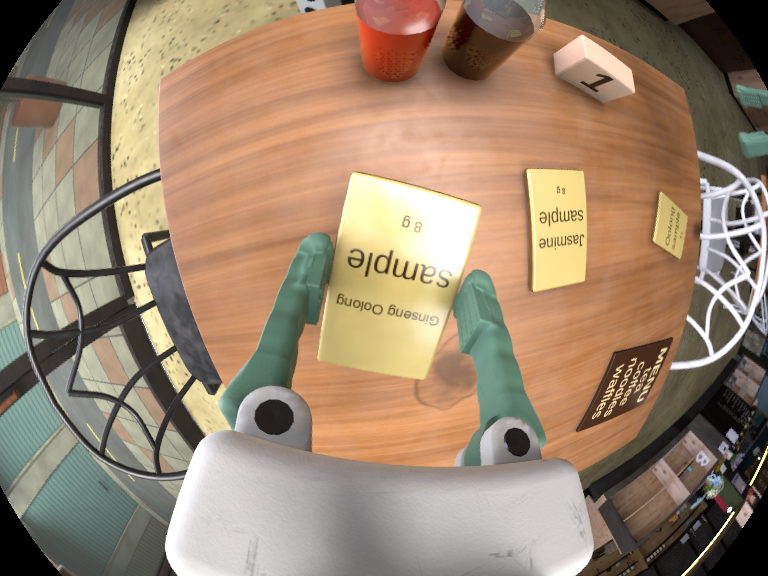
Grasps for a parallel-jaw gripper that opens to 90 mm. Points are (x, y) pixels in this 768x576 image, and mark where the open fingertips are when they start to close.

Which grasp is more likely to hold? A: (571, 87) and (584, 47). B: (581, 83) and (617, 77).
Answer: A

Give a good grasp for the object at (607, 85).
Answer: [[570, 36], [609, 114]]

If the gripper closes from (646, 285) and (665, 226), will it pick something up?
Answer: No

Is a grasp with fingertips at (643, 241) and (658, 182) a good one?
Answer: No

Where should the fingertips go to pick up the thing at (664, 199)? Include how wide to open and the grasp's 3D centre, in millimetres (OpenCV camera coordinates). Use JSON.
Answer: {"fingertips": [[663, 259], [673, 198]], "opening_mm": 90, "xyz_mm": [392, -82, 194]}

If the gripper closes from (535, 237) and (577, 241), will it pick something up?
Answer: No

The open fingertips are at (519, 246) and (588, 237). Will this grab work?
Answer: Yes

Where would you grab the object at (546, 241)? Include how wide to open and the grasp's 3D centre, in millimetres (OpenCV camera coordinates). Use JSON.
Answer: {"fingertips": [[517, 232], [589, 225]], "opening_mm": 90, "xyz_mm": [157, -54, 196]}

